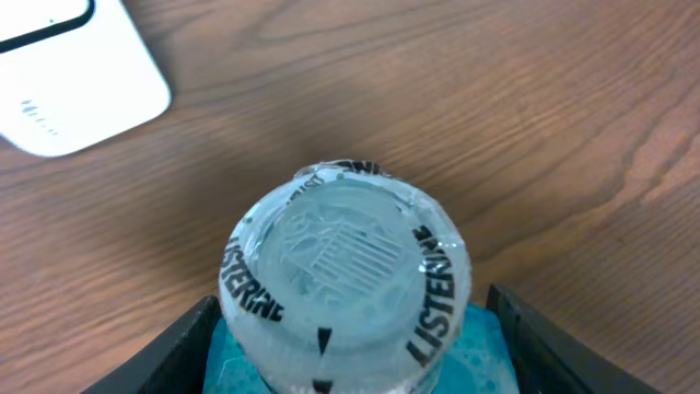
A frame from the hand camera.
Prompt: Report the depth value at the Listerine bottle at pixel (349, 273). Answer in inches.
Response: ~2.8 in

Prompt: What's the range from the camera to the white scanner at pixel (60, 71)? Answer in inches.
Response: ~7.2 in

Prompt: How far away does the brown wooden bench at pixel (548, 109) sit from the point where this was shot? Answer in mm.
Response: ~267 mm

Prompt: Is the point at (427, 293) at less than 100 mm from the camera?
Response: yes

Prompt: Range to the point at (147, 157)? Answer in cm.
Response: ~23.4 cm

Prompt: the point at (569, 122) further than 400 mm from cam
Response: no

